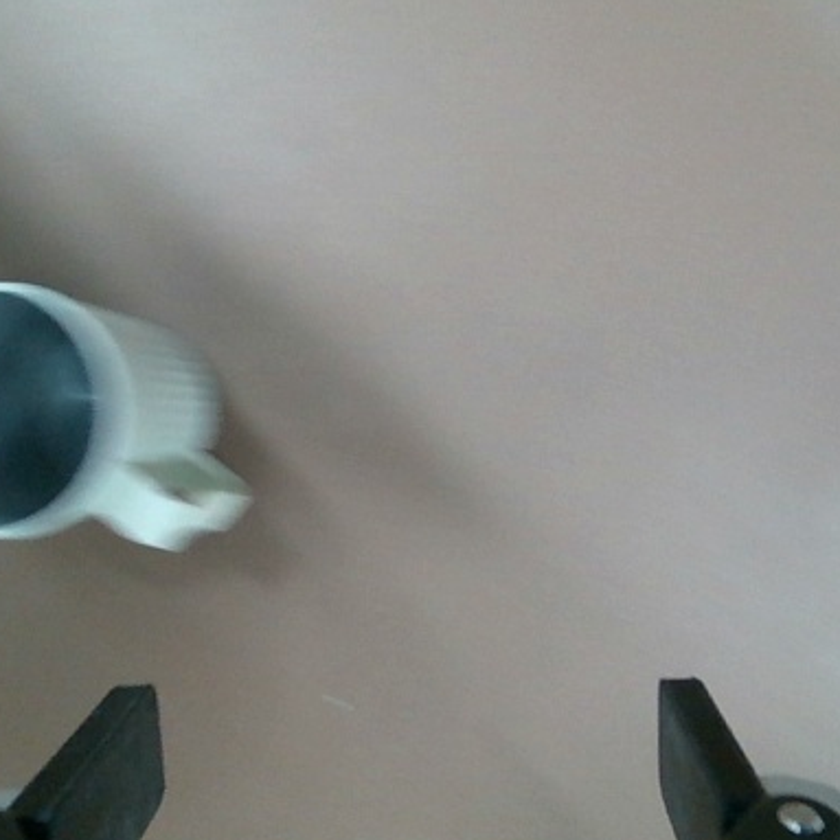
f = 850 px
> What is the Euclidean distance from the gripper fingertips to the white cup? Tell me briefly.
Looks like 0.229 m.
